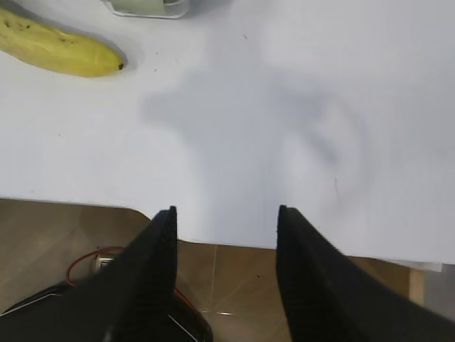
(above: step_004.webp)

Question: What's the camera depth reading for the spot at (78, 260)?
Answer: ~103.0 centimeters

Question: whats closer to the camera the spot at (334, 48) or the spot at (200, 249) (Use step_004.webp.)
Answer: The spot at (334, 48)

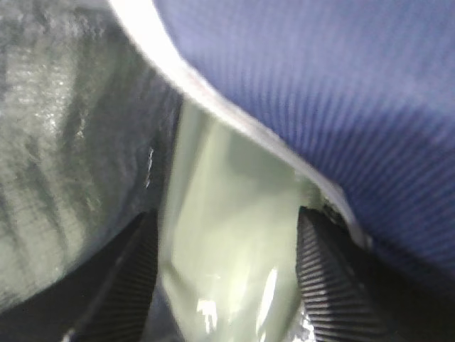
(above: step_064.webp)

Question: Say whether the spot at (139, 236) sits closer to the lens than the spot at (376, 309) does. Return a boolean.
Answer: False

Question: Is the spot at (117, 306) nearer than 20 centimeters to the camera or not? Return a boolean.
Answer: True

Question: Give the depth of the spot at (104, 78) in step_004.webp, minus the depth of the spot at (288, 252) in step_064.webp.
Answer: 19.3 centimeters

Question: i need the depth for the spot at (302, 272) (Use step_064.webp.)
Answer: ~10.9 centimeters

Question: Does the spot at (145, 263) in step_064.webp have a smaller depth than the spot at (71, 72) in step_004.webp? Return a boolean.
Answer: True

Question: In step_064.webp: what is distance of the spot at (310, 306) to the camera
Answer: ~10.3 centimeters

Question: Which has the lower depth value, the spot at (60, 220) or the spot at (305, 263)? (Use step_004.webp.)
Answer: The spot at (305, 263)

